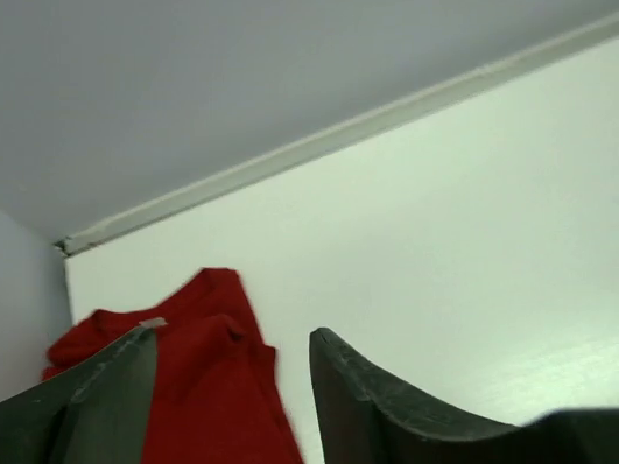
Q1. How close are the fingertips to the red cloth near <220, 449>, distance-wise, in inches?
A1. It measures 12.6 in.

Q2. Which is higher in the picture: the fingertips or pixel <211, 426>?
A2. In the picture, the fingertips appear higher than pixel <211, 426>.

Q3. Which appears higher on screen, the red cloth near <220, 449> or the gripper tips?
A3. The gripper tips are higher in the image.

